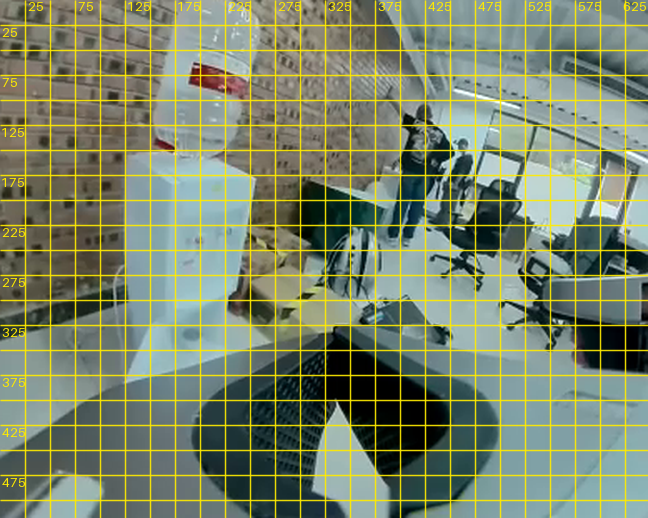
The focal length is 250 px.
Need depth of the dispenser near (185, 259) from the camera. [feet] 2.1 feet
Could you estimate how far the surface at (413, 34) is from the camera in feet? 8.0 feet
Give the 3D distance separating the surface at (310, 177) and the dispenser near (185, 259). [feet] 5.1 feet
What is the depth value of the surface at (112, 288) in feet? 3.3 feet
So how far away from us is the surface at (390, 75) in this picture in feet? 7.6 feet
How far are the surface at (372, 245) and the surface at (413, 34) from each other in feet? 10.6 feet
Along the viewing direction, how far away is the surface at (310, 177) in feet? 6.6 feet
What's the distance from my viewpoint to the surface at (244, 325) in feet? 4.2 feet
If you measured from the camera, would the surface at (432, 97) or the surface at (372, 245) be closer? the surface at (372, 245)
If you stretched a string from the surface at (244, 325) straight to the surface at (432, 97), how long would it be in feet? 16.5 feet
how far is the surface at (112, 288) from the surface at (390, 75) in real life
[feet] 10.3 feet
